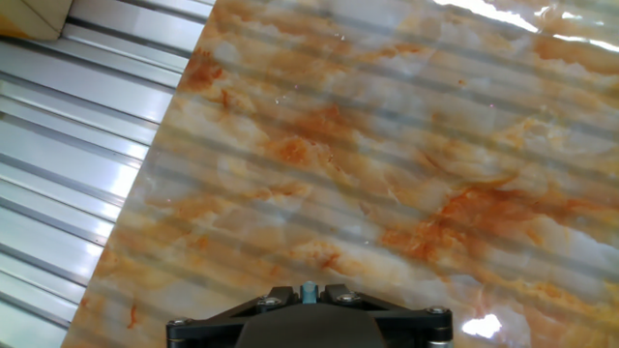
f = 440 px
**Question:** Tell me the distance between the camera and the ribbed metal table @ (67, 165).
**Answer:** Somewhere near 0.433 m.

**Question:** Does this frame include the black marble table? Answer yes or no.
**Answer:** no

